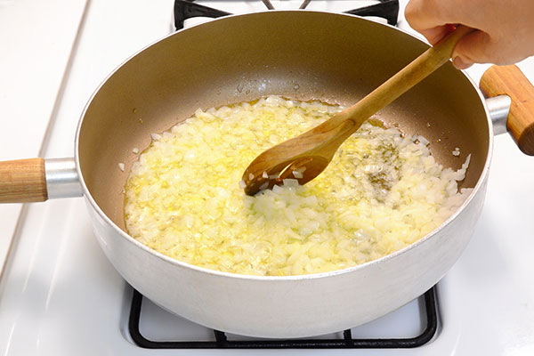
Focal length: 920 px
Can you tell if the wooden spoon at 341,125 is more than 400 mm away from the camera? Yes
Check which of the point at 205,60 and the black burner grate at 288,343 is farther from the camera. The point at 205,60
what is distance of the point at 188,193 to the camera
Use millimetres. About 670 mm
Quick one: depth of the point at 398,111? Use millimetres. About 741 mm
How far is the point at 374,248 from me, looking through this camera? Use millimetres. About 615 mm
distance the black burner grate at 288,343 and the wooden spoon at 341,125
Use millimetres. About 148 mm
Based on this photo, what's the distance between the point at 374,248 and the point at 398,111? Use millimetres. About 164 mm
